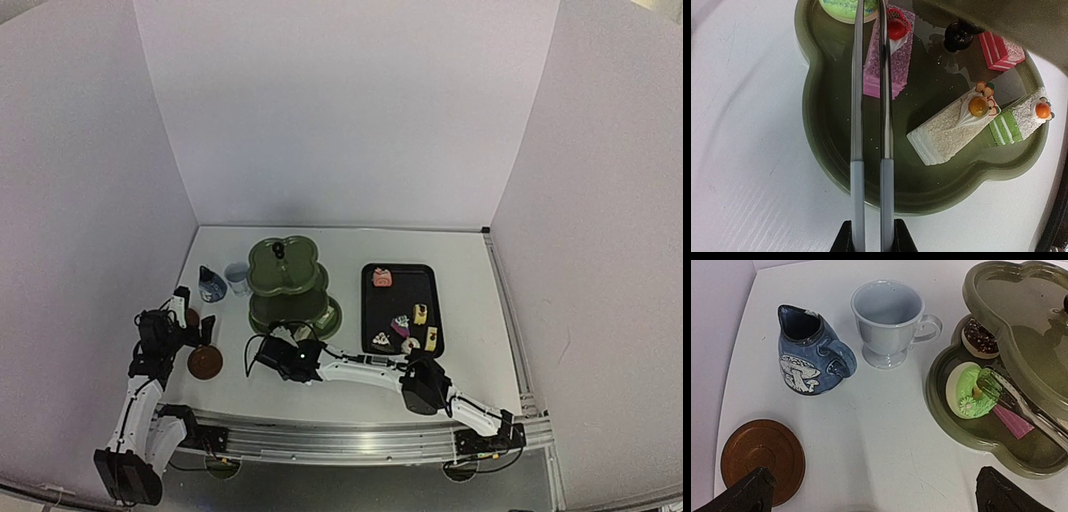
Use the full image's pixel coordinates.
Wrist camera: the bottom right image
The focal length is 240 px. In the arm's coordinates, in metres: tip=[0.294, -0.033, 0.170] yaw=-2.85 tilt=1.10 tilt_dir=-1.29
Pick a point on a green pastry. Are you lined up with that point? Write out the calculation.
Green pastry: pixel (961, 385)
Going straight down, the gripper lands at: (872, 506)
Error right in the image ≈ 0.098 m
Error up in the image ≈ 0.120 m
Image right, in the arm's axes = (cos(yaw), sin(yaw)) = (cos(-2.85), sin(-2.85)) = (-0.958, -0.287)
Image up, in the arm's axes = (-sin(yaw), cos(yaw)) = (0.287, -0.958)
Move = error right × image right + error up × image up = 0.098 × (-0.958, -0.287) + 0.120 × (0.287, -0.958) = (-0.059, -0.143) m
Target = tip + move = (0.294, -0.033) + (-0.059, -0.143) = (0.235, -0.176) m
Distance to move = √((-0.059)² + (-0.143)²) = 0.155 m
Lined up (within 0.02 m)? 0.155 ≥ 0.02, so no
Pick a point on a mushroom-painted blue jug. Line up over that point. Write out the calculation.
Mushroom-painted blue jug: pixel (809, 360)
Going straight down, the gripper lands at: (872, 506)
Error right in the image ≈ -0.074 m
Error up in the image ≈ 0.147 m
Image right, in the arm's axes = (cos(yaw), sin(yaw)) = (cos(-2.85), sin(-2.85)) = (-0.958, -0.287)
Image up, in the arm's axes = (-sin(yaw), cos(yaw)) = (0.287, -0.958)
Move = error right × image right + error up × image up = -0.074 × (-0.958, -0.287) + 0.147 × (0.287, -0.958) = (0.113, -0.120) m
Target = tip + move = (0.294, -0.033) + (0.113, -0.120) = (0.407, -0.153) m
Distance to move = √(0.113² + (-0.120)²) = 0.165 m
Lined up already (within 0.02 m)? 0.165 ≥ 0.02, so no
